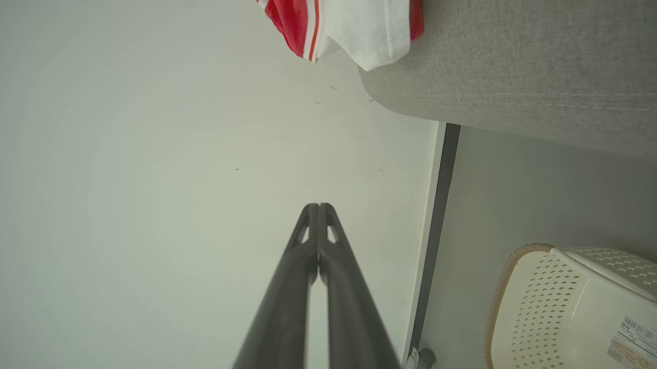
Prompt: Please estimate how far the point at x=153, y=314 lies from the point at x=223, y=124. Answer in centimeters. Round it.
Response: That's roughly 66 centimeters.

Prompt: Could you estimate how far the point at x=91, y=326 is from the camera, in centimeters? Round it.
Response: The camera is 76 centimeters from the point at x=91, y=326.

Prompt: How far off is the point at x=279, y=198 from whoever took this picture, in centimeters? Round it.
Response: I'd say 68 centimeters.

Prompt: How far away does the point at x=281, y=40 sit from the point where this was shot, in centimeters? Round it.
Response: The depth is 52 centimeters.

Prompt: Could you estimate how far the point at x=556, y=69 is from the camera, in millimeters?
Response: Depth: 124 millimeters.

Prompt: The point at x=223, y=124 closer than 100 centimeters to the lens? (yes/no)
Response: yes

